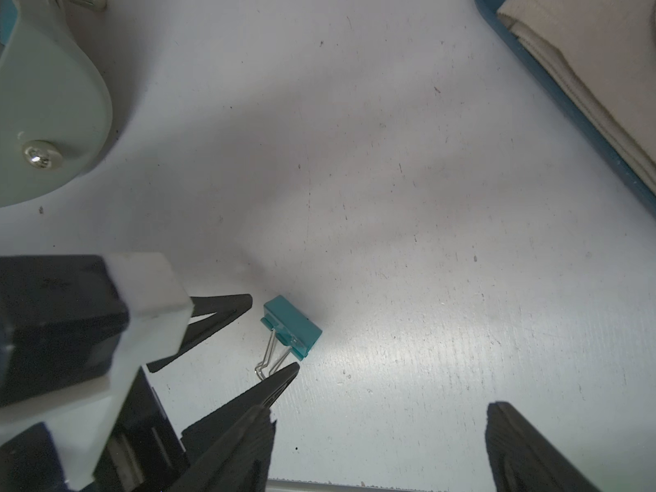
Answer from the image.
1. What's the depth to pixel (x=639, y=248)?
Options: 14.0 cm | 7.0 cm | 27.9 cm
14.0 cm
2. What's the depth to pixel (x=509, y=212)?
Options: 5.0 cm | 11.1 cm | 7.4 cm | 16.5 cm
16.5 cm
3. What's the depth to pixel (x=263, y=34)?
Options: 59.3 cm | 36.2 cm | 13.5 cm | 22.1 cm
22.1 cm
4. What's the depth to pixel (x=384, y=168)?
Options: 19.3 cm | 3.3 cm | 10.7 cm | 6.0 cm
19.3 cm
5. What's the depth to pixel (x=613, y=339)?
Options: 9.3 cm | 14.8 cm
14.8 cm
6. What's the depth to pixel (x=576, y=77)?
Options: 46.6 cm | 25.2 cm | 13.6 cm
13.6 cm
